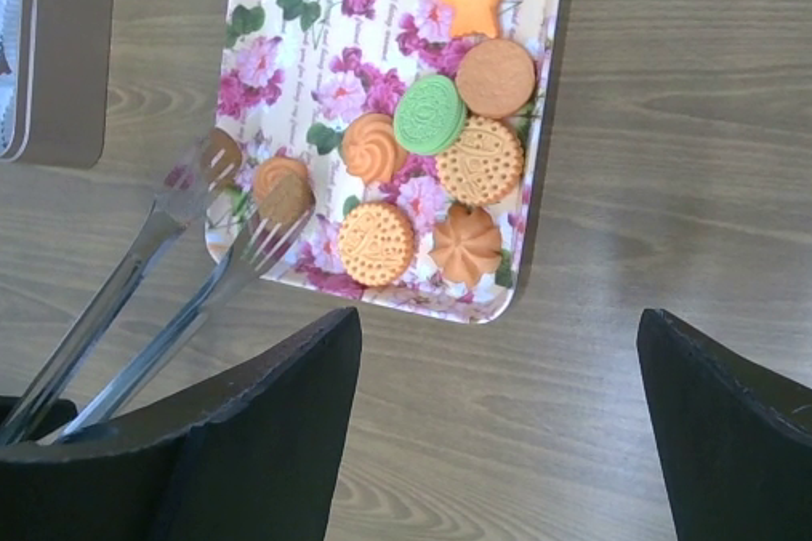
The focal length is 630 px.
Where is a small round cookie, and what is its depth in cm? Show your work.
Location: (431, 114)
Opposite edges: (401, 144), (455, 90)
Span in the image = sqrt((455 - 401)^2 + (144 - 90)^2) = 76 px
Physical span: about 4.1 cm
Depth = focal length * physical span / span in the image = 630 * 4.1 / 76 = 34.0 cm
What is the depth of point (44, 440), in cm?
32.4
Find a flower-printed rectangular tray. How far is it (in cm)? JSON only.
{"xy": [321, 15], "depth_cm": 37.5}
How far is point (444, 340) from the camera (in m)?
0.36
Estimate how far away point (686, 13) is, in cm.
30.2
